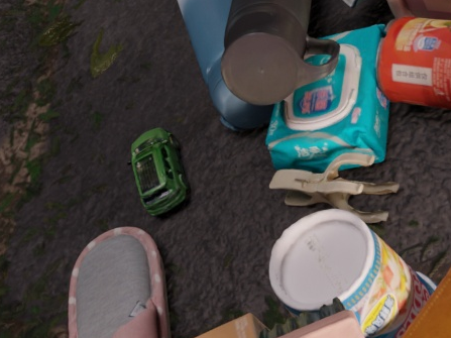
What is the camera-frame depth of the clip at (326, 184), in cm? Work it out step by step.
Edges: (280, 169), (393, 193)
Actual span across the view ≈ 8.7 cm
Span in the image = √((393 - 280)² + (193 - 169)²) = 116 px
Focal length ≈ 930 px
Depth = focal length × actual span / span in the image = 930 × 8.7 / 116 = 69.7 cm
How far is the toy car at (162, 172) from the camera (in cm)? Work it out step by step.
Edges: (148, 130), (169, 214)
Actual span across the view ≈ 7.5 cm
Span in the image = √((169 - 148)² + (214 - 130)²) = 87 px
Depth = focal length × actual span / span in the image = 930 × 7.5 / 87 = 80.2 cm
